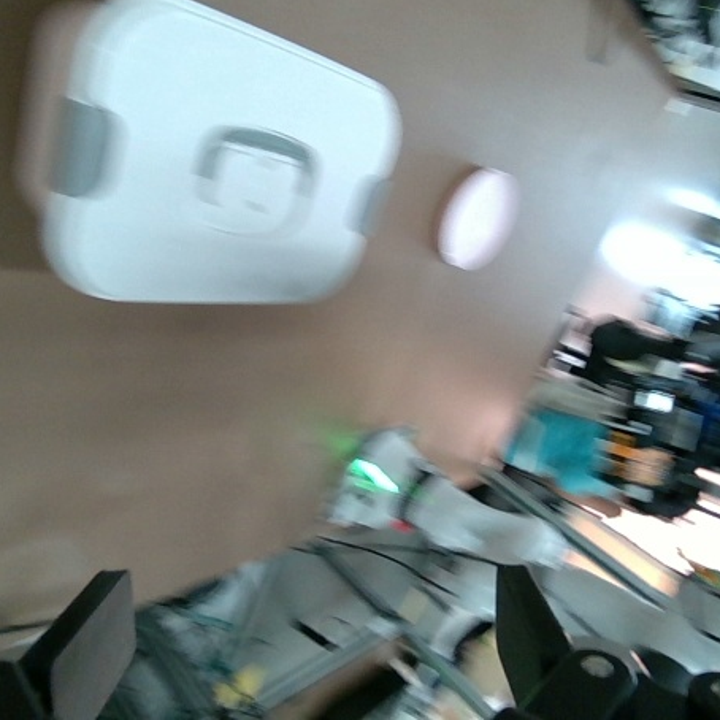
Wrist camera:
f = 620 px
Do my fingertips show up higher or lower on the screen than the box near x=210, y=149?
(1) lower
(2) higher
1
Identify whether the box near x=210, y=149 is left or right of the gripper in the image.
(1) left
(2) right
1
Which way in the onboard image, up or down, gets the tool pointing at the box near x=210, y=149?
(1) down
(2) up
2
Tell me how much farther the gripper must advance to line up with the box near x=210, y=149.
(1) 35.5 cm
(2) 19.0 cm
1
